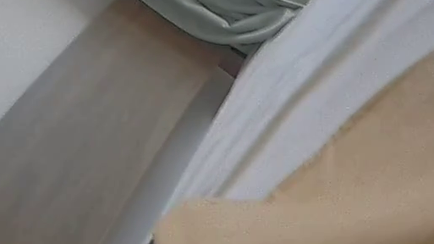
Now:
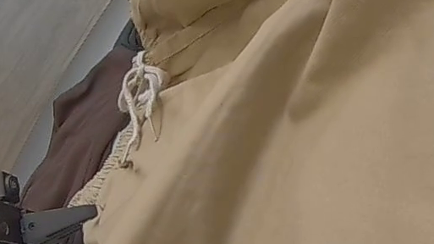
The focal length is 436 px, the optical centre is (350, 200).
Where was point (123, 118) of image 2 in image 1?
out of view
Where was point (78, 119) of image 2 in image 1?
out of view
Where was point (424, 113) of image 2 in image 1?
out of view
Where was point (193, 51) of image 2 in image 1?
out of view
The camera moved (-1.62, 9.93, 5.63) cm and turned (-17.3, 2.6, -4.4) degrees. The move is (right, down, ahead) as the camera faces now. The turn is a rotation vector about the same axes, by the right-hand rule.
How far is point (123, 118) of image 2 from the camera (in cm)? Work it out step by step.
In image 1: out of view, so can't triangulate
Depth ≈ 41.4 cm
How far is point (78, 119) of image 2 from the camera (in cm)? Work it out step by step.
In image 1: out of view, so can't triangulate
Depth ≈ 48.6 cm
